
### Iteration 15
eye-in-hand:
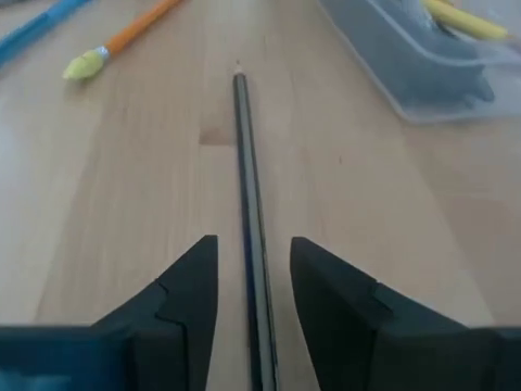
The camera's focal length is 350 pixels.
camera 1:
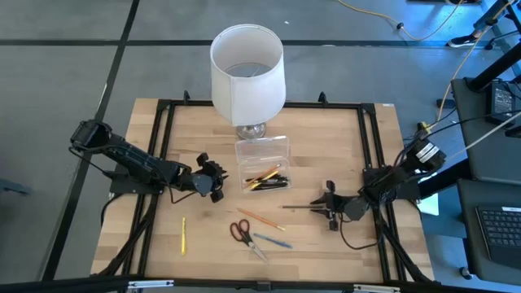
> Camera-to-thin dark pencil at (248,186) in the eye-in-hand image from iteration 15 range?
That's 0.141 m.

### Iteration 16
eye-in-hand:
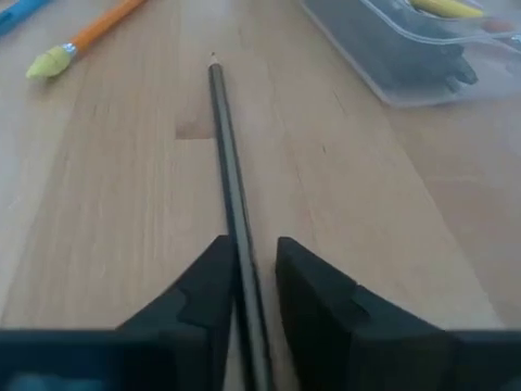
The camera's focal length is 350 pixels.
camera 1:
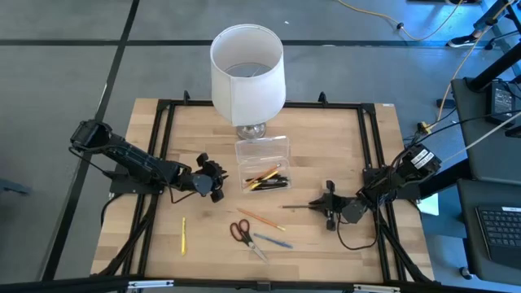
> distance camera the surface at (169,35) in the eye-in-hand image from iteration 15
Its depth is about 0.224 m.
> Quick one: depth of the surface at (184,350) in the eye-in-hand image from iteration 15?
About 0.052 m from the camera.
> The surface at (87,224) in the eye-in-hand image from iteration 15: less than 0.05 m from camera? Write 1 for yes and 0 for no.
0
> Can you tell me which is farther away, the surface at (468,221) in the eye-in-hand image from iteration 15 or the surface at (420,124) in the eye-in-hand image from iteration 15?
The surface at (420,124) in the eye-in-hand image from iteration 15.
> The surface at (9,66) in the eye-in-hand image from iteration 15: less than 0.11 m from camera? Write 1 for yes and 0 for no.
0
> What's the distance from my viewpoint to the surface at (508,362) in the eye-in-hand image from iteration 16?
0.038 m or so.
